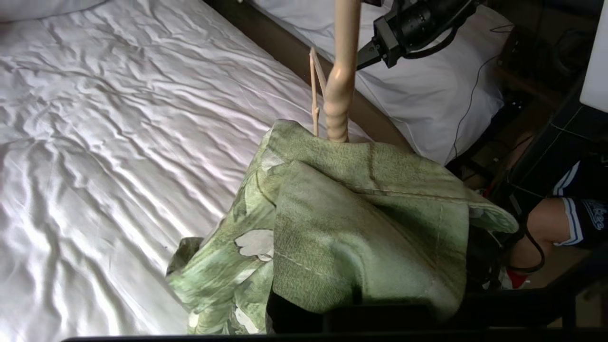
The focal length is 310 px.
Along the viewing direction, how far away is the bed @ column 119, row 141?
Approximately 24.1 inches
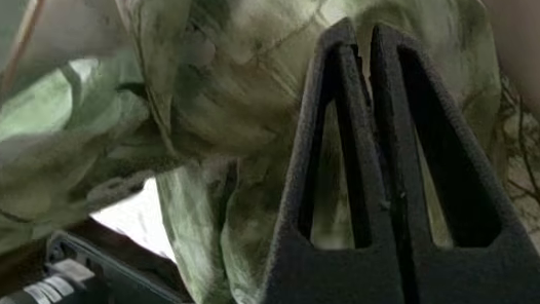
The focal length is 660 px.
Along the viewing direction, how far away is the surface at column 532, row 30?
Approximately 10.2 inches
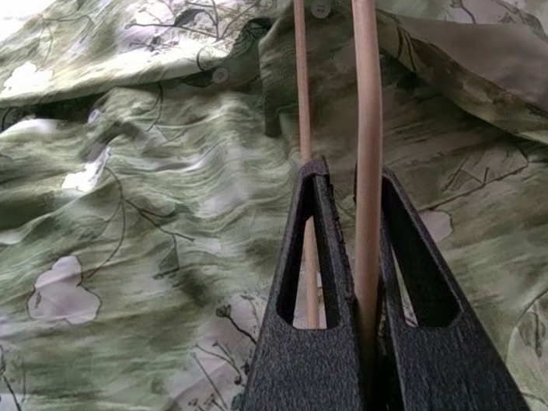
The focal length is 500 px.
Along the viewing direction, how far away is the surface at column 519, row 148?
Approximately 10.6 inches
